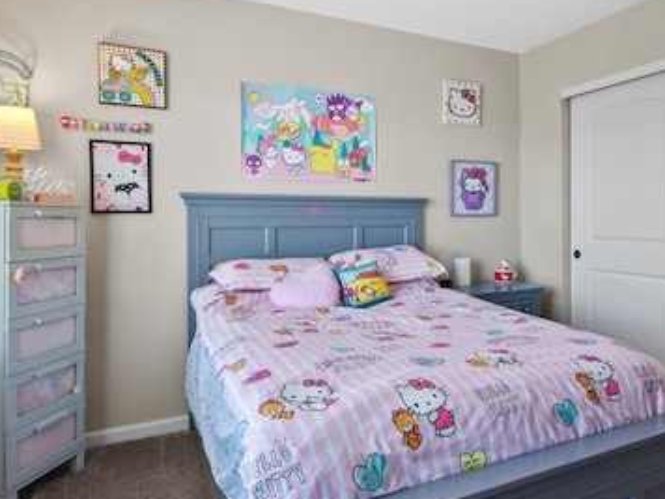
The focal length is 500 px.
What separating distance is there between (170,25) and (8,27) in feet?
2.41

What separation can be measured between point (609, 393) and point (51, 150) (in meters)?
2.75

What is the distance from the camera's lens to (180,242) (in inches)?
117

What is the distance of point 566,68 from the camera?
3277mm

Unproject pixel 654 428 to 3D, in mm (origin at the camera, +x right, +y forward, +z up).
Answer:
(991, 1445, -550)

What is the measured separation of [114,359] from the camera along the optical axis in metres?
2.91

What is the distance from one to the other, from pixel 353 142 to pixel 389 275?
0.93 m

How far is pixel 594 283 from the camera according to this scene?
3.25m

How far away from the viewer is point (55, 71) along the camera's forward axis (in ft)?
8.96

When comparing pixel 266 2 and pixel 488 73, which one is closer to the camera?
pixel 266 2

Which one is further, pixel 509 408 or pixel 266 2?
pixel 266 2

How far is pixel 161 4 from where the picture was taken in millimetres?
2885

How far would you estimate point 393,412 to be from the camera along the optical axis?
51.9 inches

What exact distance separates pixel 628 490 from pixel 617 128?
2362 millimetres

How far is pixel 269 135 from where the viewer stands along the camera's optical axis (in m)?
3.09

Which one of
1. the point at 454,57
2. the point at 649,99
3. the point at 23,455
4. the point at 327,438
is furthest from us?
the point at 454,57

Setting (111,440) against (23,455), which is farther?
(111,440)

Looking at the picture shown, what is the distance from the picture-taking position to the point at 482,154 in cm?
364

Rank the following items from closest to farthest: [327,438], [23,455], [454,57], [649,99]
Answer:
[327,438], [23,455], [649,99], [454,57]

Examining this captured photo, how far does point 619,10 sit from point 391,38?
1462 mm

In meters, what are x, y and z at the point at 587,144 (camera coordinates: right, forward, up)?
(1.77, 3.23, 0.73)

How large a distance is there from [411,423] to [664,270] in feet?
7.55

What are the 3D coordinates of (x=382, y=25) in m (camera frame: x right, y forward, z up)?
(0.35, 3.28, 1.50)
